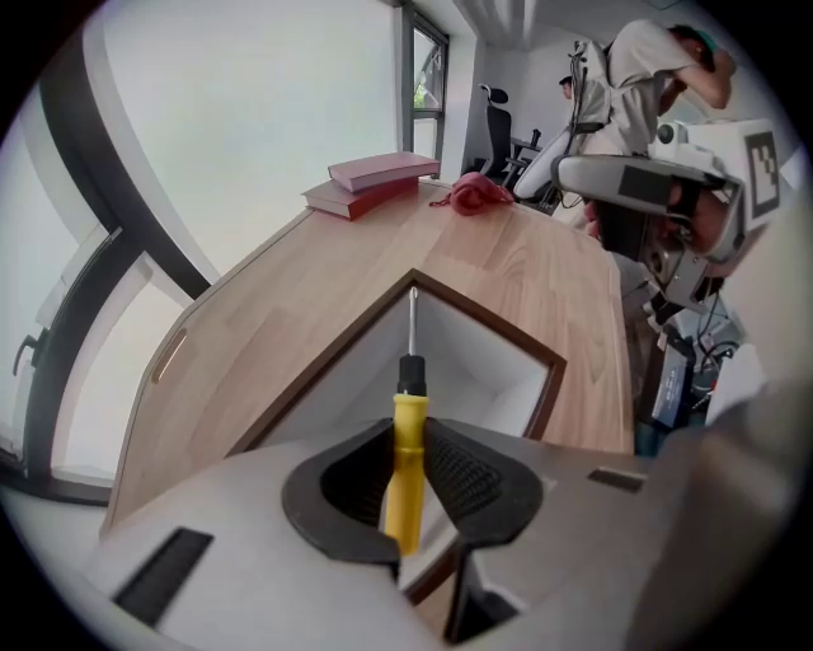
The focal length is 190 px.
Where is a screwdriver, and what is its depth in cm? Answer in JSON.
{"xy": [407, 452], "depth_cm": 10.1}
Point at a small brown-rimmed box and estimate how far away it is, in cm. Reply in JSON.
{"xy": [549, 382], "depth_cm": 9.9}
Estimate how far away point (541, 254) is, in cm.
30.4
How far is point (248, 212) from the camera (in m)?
0.55
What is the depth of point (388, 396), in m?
0.18
